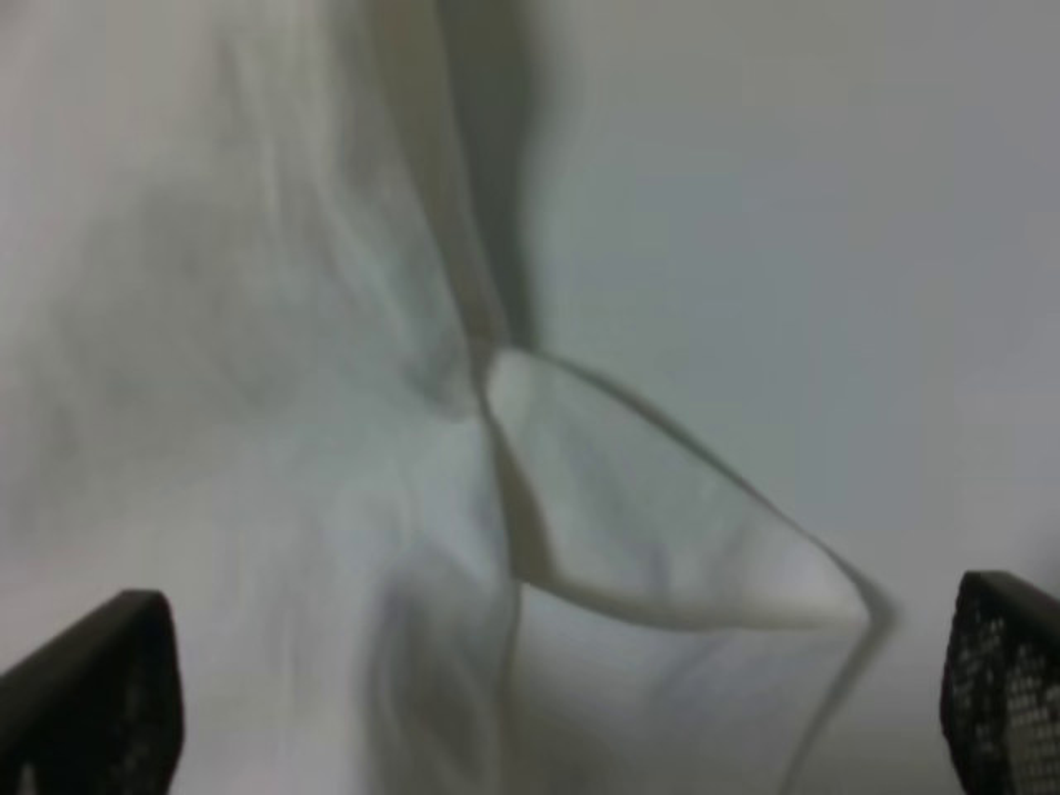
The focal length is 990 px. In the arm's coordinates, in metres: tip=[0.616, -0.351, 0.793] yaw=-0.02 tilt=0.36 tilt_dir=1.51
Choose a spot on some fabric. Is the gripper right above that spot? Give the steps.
Fabric: pixel (250, 416)
Where the gripper would land: (547, 564)
Gap right in the picture: about -0.053 m
Gap up in the picture: about 0.027 m
Picture right, in the arm's axes = (cos(yaw), sin(yaw)) = (cos(-0.02), sin(-0.02)) = (1.000, -0.020)
Picture up, in the arm's axes = (-sin(yaw), cos(yaw)) = (0.020, 1.000)
Move = gap right * picture right + gap up * picture up = -0.053 * (1.000, -0.020) + 0.027 * (0.020, 1.000) = (-0.052, 0.028) m
Target = tip + move = (0.616, -0.351) + (-0.052, 0.028) = (0.564, -0.323) m
Length of the move = sqrt((-0.052)^2 + 0.028^2) = 0.059 m
Lined up (within 0.02 m)? 0.059 >= 0.02, so no
